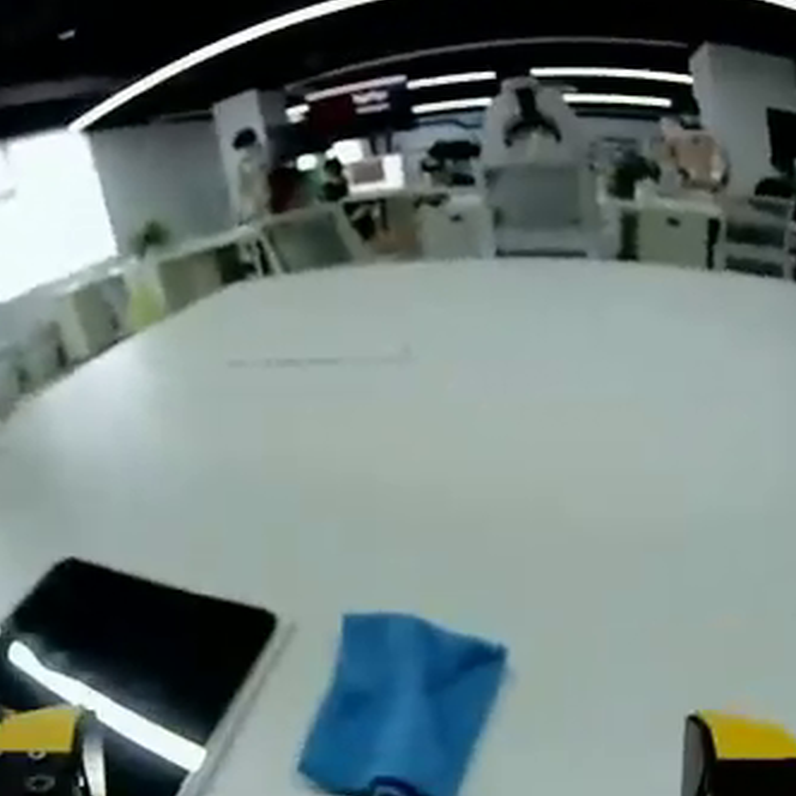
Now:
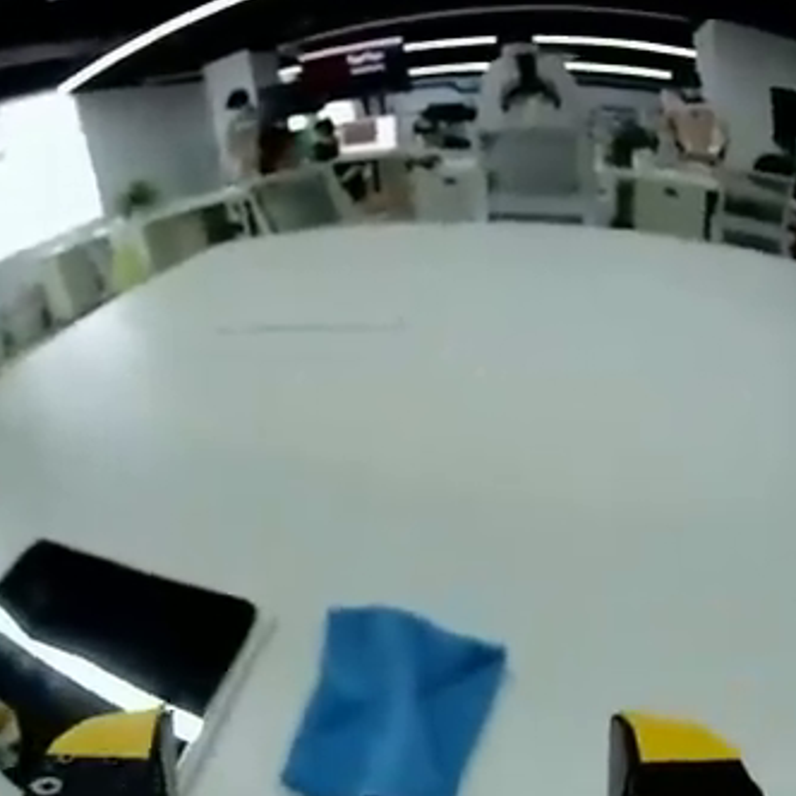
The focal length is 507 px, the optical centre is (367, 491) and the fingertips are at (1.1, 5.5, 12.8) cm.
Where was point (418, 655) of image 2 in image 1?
[426, 654]
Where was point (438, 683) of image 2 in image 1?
[445, 680]
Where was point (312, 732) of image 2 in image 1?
[327, 725]
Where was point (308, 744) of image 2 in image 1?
[322, 736]
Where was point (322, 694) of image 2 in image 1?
[336, 690]
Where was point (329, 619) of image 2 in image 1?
[344, 624]
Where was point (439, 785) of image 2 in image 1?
[445, 770]
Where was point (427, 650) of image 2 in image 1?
[435, 650]
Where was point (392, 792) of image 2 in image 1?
[399, 773]
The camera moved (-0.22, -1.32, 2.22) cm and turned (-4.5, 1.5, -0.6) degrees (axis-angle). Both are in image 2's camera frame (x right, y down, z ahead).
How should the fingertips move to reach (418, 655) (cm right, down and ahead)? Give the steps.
In image 1: (426, 654)
Lens distortion: small
Corrected for the turn = (426, 654) rotated by (4.5, -1.5, 0.6) degrees = (410, 611)
Disparity in y = 611 - 655 = -44 px
Pixels from centre = 611 - 491 = 120 px
Depth = (focal length × move down - pixels from centre × move ahead) / disparity = (507 × (-1.32) - 120 × 2.22) / (-44) = (-669.24 - 266.4) / (-44) = -935.64 / (-44) = 21.3 cm
Right of the camera ≈ 2.2 cm
Down from the camera ≈ 7.1 cm
Offset = (right, down, depth) - fingertips = (2.2, 7.1, 21.3) - (1.1, 5.5, 12.8) = (1.1, 1.6, 8.5) cm
Would the fingertips close on that exact spot? no
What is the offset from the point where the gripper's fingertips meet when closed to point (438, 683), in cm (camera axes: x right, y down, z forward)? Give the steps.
In image 1: (445, 680)
Lens distortion: small
Corrected for the turn = (445, 680) rotated by (4.5, -1.5, 0.6) degrees = (428, 636)
Disparity in y = 636 - 683 = -47 px
Pixels from centre = 636 - 491 = 145 px
Depth = (focal length × move down - pixels from centre × move ahead) / disparity = (507 × (-1.32) - 145 × 2.22) / (-47) = (-669.24 - 321.9) / (-47) = -991.14 / (-47) = 21.1 cm
Right of the camera ≈ 3.1 cm
Down from the camera ≈ 8.5 cm
Offset = (right, down, depth) - fingertips = (3.1, 8.5, 21.1) - (1.1, 5.5, 12.8) = (2.0, 3.0, 8.3) cm
Would the fingertips close on that exact spot? no
